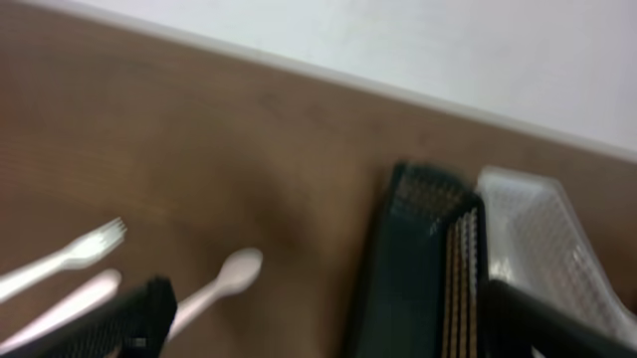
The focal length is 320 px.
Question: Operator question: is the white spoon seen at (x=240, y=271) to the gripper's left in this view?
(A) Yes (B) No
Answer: A

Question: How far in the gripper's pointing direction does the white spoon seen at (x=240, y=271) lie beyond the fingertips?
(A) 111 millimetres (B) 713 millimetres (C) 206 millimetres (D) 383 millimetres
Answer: C

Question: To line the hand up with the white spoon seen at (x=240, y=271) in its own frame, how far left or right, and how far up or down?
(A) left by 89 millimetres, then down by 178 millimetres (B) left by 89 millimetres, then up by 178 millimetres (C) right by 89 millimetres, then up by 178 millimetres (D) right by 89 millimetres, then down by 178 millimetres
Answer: A

